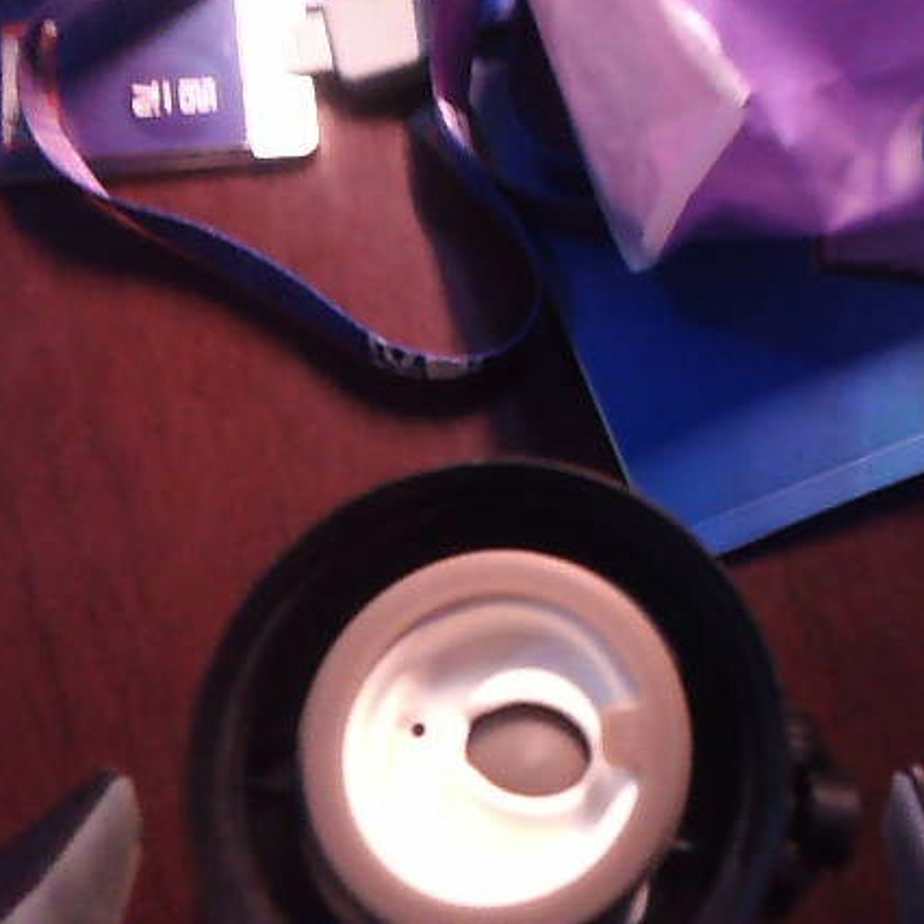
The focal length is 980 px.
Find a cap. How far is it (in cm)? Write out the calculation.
Location: (497, 732)
Opposite edges: (300, 736), (688, 736)
Apparent size = 688 - 300 = 388 px
True size ~ 4.0 cm
Depth = focal length * true size / apparent size = 980 * 4.0 / 388 = 10.1 cm
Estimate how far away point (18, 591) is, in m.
0.204
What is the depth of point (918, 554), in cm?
22.8
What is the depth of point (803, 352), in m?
0.230
